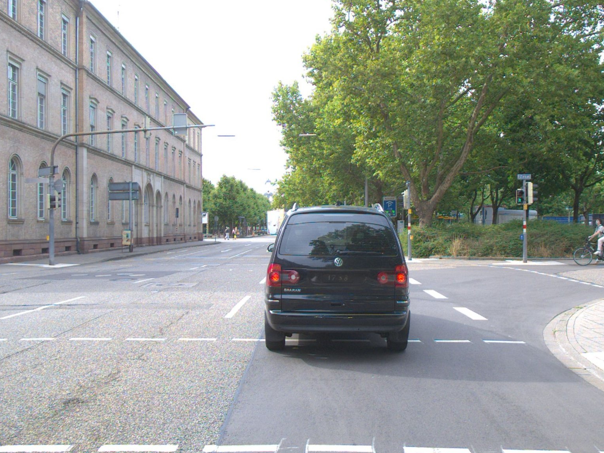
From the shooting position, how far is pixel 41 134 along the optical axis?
3128 cm

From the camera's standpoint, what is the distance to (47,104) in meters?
32.6

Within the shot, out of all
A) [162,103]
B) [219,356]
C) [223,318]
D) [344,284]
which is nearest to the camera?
[344,284]

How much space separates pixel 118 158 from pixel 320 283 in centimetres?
3853

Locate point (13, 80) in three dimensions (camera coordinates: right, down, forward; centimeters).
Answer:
(-1304, -629, 2934)

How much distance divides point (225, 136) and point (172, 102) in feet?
46.0

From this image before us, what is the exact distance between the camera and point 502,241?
28.0 meters

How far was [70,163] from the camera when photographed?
35.3 m

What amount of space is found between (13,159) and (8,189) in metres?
1.56

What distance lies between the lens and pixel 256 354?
7542 mm

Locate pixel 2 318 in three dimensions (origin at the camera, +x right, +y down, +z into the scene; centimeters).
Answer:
(-491, 143, 1067)

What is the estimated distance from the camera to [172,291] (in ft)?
47.6

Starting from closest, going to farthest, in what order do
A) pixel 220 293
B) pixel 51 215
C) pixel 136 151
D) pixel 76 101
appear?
pixel 220 293, pixel 51 215, pixel 76 101, pixel 136 151

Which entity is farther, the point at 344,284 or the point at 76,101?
the point at 76,101

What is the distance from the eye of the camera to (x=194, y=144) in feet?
245

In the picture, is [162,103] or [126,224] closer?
[126,224]

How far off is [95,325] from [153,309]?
6.40ft

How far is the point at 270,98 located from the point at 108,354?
44.6m

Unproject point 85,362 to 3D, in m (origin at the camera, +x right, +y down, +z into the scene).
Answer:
(-2.36, 1.41, 7.04)

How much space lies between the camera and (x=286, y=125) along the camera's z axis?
51.2 m

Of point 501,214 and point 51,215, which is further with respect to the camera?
point 501,214

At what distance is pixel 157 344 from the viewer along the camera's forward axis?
814 cm

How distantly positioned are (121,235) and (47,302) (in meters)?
32.1
